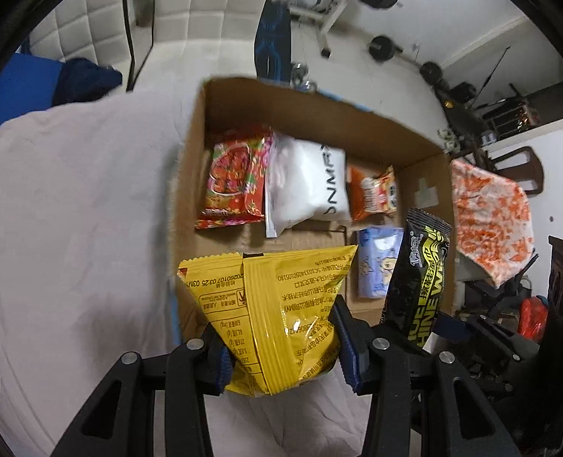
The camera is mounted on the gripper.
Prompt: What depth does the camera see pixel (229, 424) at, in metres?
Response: 0.222m

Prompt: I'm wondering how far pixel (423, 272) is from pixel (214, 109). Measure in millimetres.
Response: 240mm

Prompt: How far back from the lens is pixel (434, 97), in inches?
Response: 69.6in

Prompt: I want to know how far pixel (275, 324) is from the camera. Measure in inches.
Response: 3.1in

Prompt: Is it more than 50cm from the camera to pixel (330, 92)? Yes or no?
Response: yes

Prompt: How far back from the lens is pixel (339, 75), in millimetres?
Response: 1316mm

